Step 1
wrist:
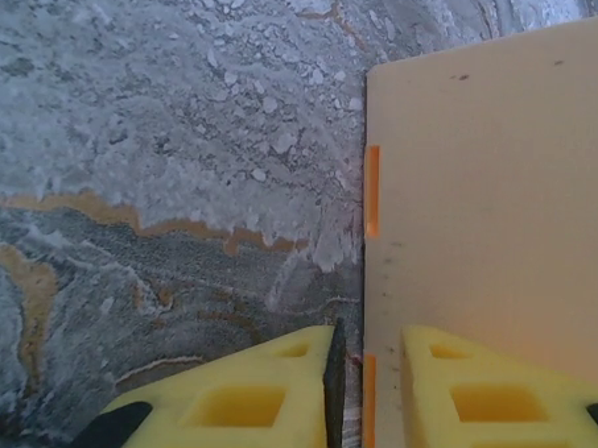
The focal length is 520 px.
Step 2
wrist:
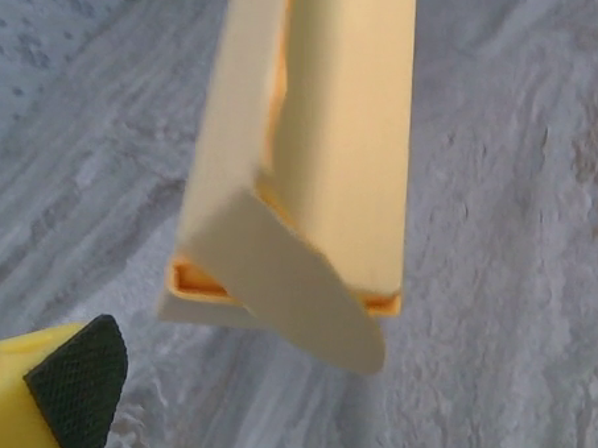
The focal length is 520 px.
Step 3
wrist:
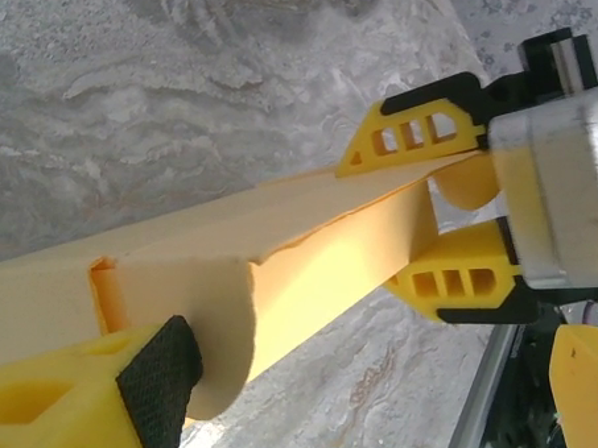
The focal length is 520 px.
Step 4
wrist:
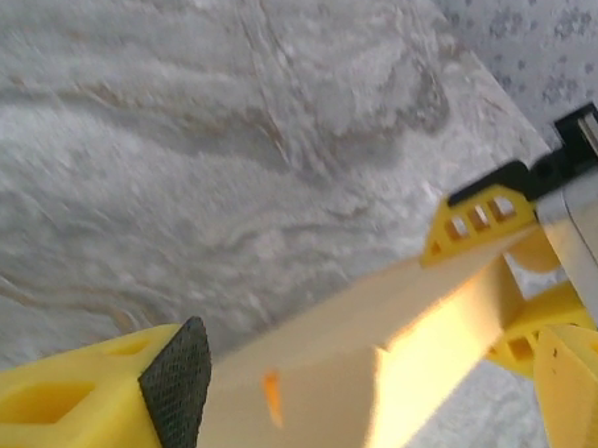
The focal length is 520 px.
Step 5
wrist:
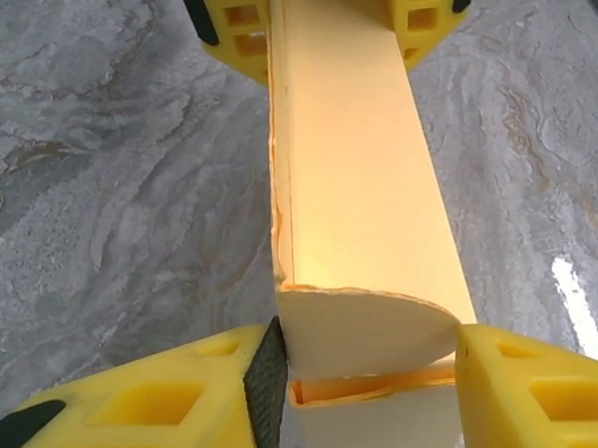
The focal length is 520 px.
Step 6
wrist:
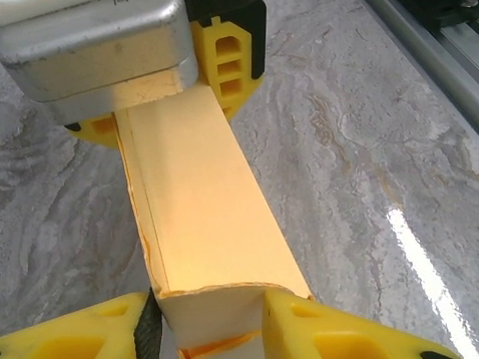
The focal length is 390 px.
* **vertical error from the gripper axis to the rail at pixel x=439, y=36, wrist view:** Up 31 mm
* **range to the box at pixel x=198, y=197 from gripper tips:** 34 mm
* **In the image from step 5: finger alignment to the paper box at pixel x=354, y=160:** Left 3 mm, then up 18 mm
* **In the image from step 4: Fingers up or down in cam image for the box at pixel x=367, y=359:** Down
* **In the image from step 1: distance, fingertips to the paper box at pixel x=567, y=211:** 43 mm
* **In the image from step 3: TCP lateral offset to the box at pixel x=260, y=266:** Left 19 mm
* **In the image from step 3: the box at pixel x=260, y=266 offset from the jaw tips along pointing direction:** 7 mm
